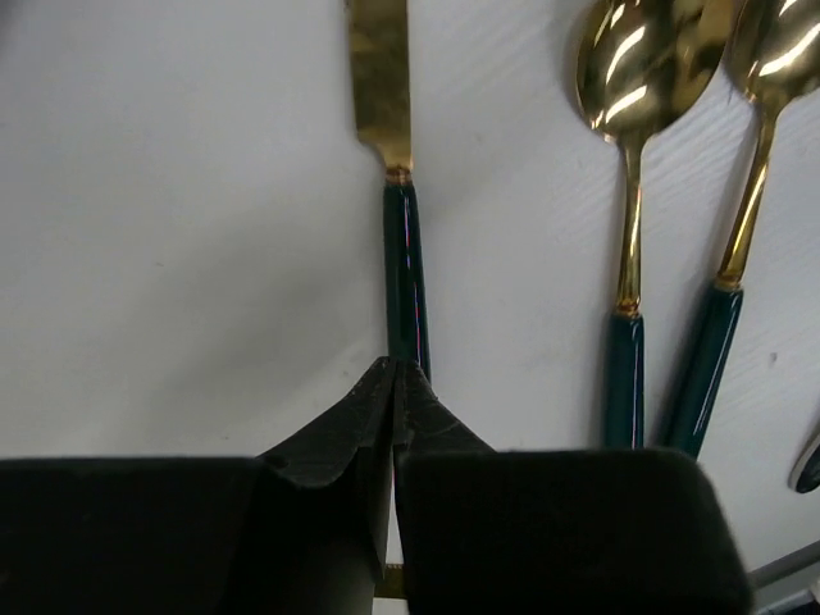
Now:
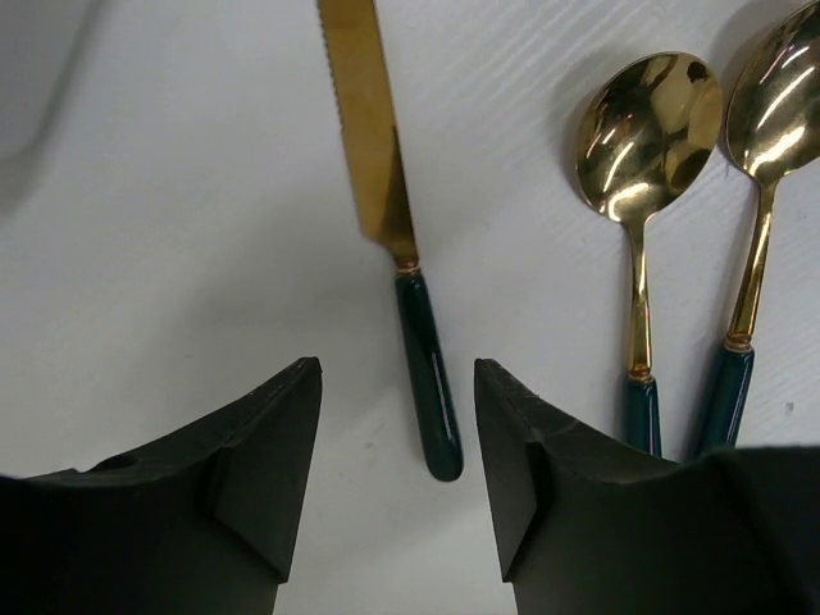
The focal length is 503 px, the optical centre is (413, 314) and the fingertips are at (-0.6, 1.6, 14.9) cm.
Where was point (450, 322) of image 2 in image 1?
[438, 243]
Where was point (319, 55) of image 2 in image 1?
out of view
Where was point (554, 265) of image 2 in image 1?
[547, 188]
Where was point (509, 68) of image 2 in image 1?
out of view
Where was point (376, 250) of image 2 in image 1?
[367, 155]
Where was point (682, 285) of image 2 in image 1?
[676, 217]
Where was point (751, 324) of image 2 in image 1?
[742, 263]
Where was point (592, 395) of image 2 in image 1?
[578, 330]
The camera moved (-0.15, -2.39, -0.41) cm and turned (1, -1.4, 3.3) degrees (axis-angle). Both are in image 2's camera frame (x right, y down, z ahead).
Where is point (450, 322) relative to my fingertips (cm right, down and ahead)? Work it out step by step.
Same point in image 1: (438, 243)
Lens distortion: small
Without the rotation = (438, 243) rotated by (-1, 1.4, -3.3) degrees = (446, 250)
Shift in y = 250 − 322 = -72 px
Pixels from centre = 250 − 314 = -64 px
Depth = (focal length × move down − pixels from centre × move ahead) ÷ shift = (503 × (-2.39) − (-64) × (-0.41)) ÷ (-72) = (-1202.17 − 26.24) ÷ (-72) = -1228.41 ÷ (-72) = 17.1 cm
Right of the camera = (x − centre x) × depth ÷ focal length = (450 − 413) × 17.1 ÷ 503 = 1.3 cm
Down from the camera = (y − centre y) × depth ÷ focal length = (322 − 314) × 17.1 ÷ 503 = 0.3 cm
From the fingertips = (right, down, depth) − fingertips = (1.3, 0.3, 17.1) − (-0.6, 1.6, 14.9) = (1.9, -1.3, 2.2) cm
Between the fingers? no
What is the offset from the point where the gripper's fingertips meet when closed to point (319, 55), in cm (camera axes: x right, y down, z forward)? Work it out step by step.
Same point in image 1: out of view, so can't triangulate
Depth by eye ≈ 13.2 cm
Right of the camera = (x − centre x) × depth ÷ focal length = (319 − 413) × 13.2 ÷ 503 = -2.5 cm
Down from the camera = (y − centre y) × depth ÷ focal length = (55 − 314) × 13.2 ÷ 503 = -6.8 cm
From the fingertips = (right, down, depth) − fingertips = (-2.5, -6.8, 13.2) − (-0.6, 1.6, 14.9) = (-1.9, -8.4, -1.7) cm
Between the fingers? no
